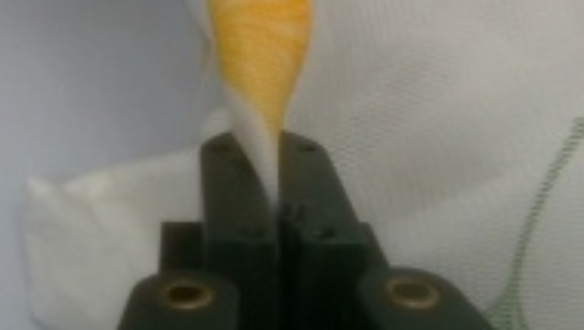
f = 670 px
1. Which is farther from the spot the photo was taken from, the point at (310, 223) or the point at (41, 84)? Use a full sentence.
In terms of distance to the camera, between the point at (310, 223) and the point at (41, 84) the larger belongs to the point at (41, 84).
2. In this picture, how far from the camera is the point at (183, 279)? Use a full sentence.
The point at (183, 279) sits 7.3 cm from the camera.
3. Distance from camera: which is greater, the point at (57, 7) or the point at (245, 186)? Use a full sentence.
Comparing how far the point at (57, 7) and the point at (245, 186) are from the camera, the farther is the point at (57, 7).
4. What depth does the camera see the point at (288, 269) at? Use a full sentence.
The distance between the camera and the point at (288, 269) comes out to 8.1 cm.
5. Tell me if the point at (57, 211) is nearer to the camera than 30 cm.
yes
